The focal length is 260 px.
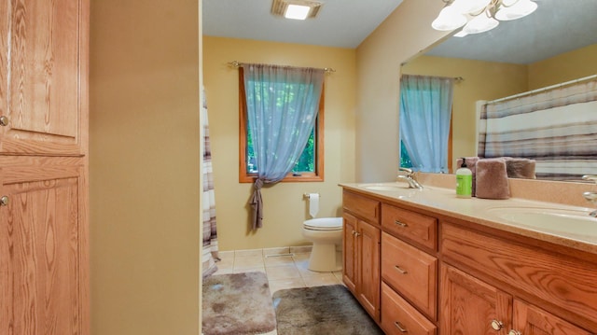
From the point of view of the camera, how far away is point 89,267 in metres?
1.10

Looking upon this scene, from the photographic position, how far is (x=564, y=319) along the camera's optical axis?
658 mm

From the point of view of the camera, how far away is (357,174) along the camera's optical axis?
3.02 m

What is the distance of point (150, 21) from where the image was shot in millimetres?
1117

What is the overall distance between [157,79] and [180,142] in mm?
280

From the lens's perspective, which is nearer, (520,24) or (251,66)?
(520,24)

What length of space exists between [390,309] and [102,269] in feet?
4.55

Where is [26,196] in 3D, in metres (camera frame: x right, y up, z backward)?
(-0.79, -0.08, -0.77)

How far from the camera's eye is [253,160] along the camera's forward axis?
9.52 ft

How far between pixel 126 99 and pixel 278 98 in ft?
5.99

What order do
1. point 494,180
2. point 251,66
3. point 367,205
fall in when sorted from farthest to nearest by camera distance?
point 251,66
point 367,205
point 494,180

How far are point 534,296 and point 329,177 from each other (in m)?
2.34

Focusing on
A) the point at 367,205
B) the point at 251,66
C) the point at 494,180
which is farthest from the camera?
the point at 251,66

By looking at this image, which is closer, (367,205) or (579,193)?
(579,193)

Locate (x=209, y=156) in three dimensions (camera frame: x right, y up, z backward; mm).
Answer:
(-861, 108, -2547)

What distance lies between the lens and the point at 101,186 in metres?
1.10

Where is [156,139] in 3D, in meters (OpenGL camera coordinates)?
(-0.61, 0.12, -1.13)

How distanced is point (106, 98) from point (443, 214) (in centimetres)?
145

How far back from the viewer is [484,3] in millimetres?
1448

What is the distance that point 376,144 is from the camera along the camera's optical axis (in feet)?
8.58

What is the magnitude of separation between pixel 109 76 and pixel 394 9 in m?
2.22

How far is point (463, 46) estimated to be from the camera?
5.49ft

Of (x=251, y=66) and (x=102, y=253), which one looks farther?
(x=251, y=66)
